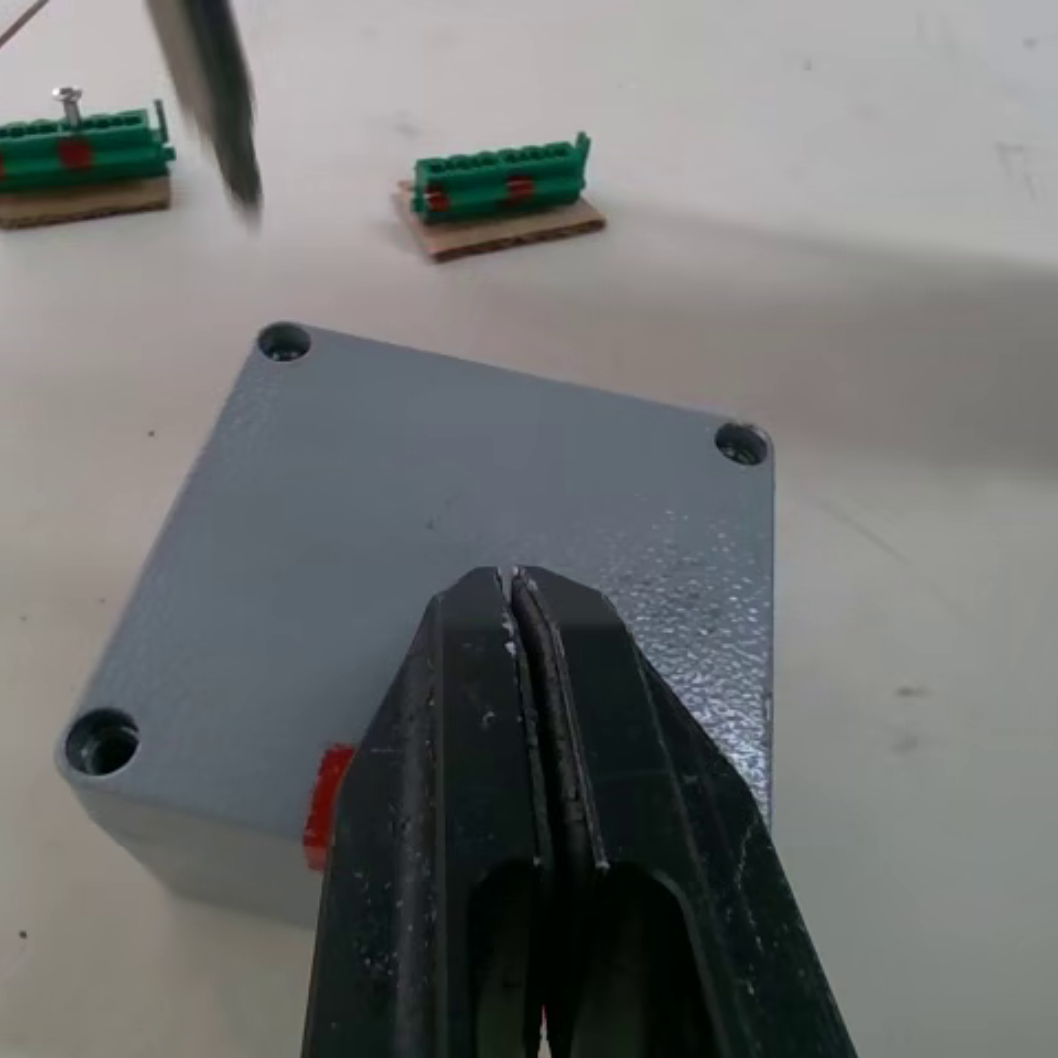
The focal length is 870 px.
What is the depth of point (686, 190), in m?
0.253
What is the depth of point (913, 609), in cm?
17.6
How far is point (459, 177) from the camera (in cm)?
22.0
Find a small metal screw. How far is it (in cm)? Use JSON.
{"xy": [67, 93], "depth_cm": 20.5}
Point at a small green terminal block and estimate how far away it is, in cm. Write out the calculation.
Position in the image: (519, 177)
Edges: (497, 151), (507, 212)
Size in pixels = √((507 − 497)² + (212 − 151)²) = 62 px
Actual size ≈ 1.5 cm
Depth = focal length × actual size / size in pixels = 870 × 1.5 / 62 = 21.0 cm
